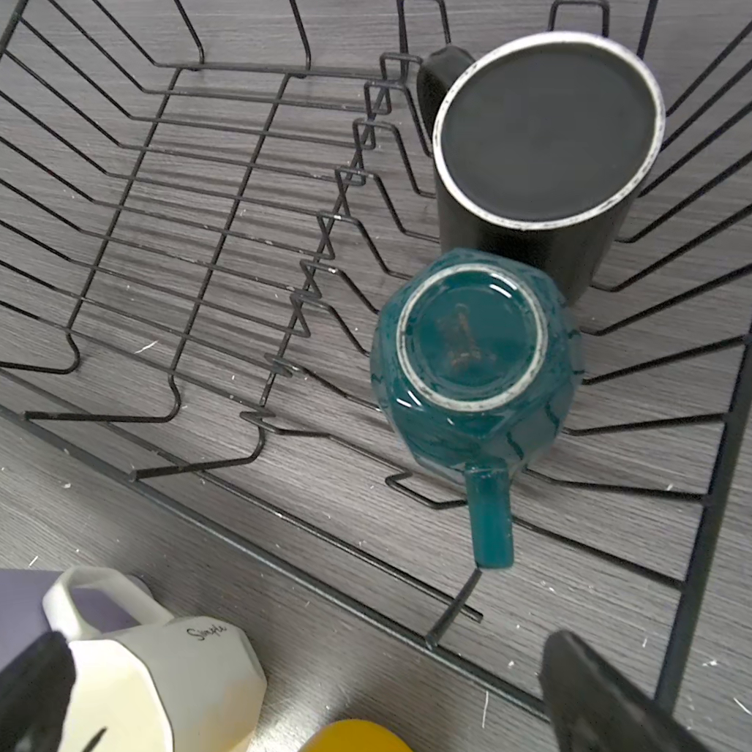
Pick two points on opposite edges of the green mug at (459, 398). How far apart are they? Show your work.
Actual size: about 6.7 cm
Opposite edges: (371, 366), (557, 435)
Apparent size = sqrt((557 - 371)^2 + (435 - 366)^2) = 198 px
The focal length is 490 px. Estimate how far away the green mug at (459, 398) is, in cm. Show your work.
Depth = focal length * actual size / apparent size = 490 * 6.7 / 198 = 16.6 cm
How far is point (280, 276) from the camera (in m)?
0.35
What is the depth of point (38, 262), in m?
0.44
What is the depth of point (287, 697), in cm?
28.9
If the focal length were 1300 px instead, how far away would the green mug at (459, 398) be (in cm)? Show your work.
Depth = focal length * actual size / apparent size = 1300 * 6.7 / 198 = 44.0 cm
